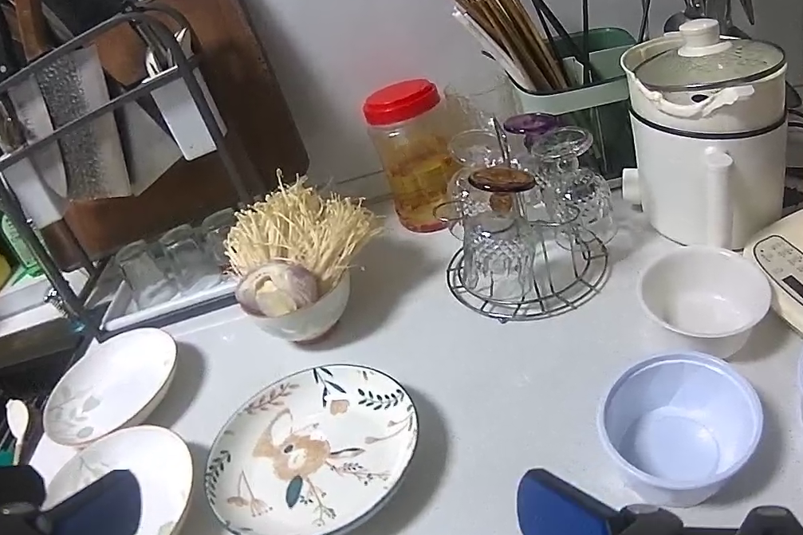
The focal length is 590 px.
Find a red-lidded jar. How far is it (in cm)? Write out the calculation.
Location: (407, 118)
Endpoints: (383, 168), (448, 145)
Apparent span = √((448 − 383)² + (168 − 145)²) = 69 px
Physical span ≈ 8.2 cm
Distance = focal length × physical span / apparent span = 590 × 8.2 / 69 = 70.1 cm
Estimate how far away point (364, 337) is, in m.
0.599
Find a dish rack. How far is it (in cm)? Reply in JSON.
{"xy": [145, 21], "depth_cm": 52.9}
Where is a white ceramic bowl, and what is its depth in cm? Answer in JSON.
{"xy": [703, 295], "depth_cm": 45.8}
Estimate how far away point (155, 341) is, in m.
0.683
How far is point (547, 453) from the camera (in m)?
0.417
